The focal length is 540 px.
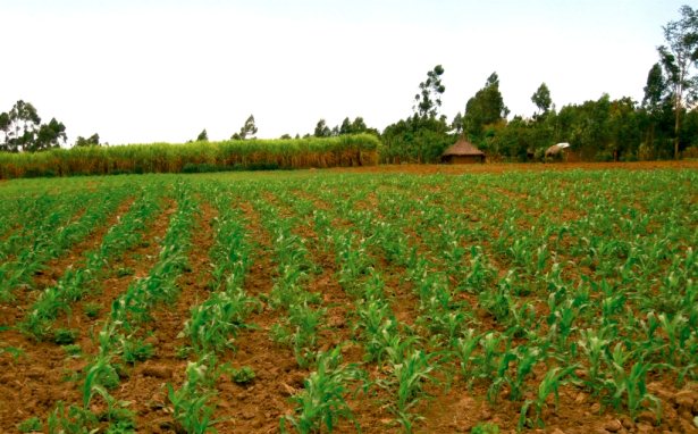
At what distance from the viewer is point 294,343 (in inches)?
192

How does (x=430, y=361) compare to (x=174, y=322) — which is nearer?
(x=430, y=361)

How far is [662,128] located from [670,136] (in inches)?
42.7

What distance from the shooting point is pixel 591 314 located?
17.1 ft

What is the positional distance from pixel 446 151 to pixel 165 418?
4473cm

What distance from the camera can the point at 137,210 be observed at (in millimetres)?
12828

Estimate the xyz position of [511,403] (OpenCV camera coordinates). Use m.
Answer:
(1.10, 1.26, 3.68)

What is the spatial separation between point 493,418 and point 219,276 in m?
4.02

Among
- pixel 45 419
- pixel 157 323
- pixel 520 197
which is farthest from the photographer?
pixel 520 197

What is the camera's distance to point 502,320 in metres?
5.32

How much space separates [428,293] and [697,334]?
2534 mm

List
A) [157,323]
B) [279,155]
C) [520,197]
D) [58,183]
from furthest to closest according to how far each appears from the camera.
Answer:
[279,155]
[58,183]
[520,197]
[157,323]

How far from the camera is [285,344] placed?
4.93 m

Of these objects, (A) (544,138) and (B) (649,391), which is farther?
(A) (544,138)

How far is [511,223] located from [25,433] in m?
9.16

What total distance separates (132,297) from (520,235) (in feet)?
22.9

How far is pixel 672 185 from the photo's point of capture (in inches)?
667

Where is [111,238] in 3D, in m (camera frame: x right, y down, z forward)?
(-3.57, 0.32, 8.17)

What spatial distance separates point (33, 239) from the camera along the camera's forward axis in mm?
9398

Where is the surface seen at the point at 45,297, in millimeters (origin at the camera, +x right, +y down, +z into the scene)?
(-2999, 792, 5379)

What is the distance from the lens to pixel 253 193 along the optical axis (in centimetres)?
1853

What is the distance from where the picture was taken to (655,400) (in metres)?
3.31

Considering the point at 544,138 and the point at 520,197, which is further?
the point at 544,138
